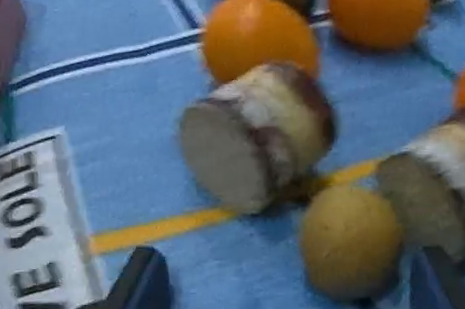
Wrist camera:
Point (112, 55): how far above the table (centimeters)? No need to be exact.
0
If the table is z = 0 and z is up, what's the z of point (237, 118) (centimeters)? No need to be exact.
3
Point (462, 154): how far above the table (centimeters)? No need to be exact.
3
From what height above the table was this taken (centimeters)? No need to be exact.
12
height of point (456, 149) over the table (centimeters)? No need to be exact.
3
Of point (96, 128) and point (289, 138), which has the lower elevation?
point (96, 128)
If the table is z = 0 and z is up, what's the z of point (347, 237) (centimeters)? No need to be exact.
2
